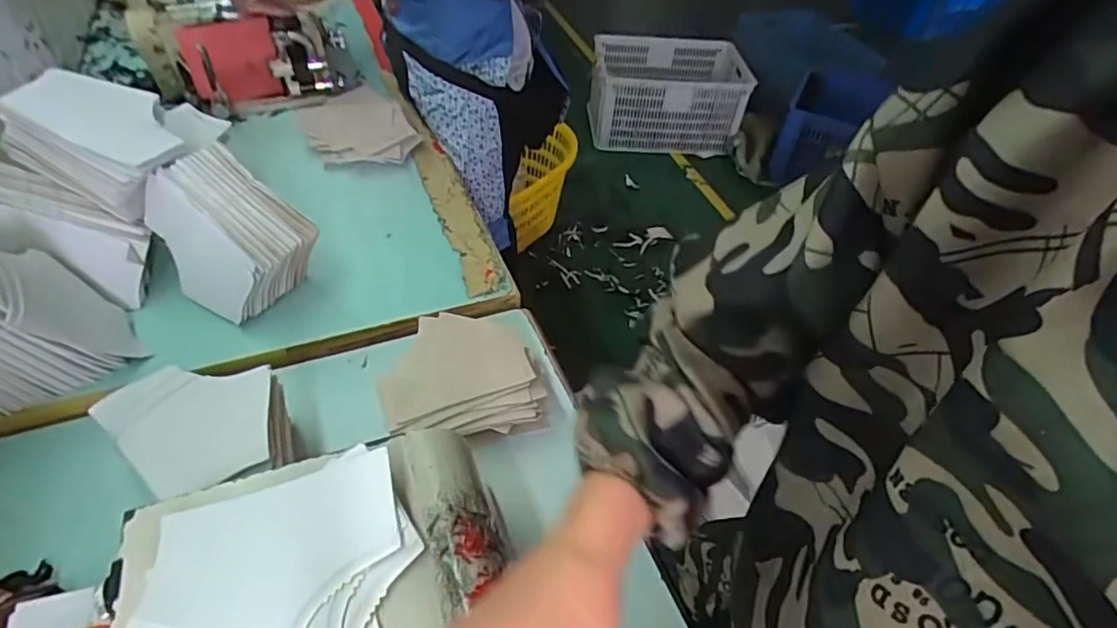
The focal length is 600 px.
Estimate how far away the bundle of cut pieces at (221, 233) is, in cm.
66.2
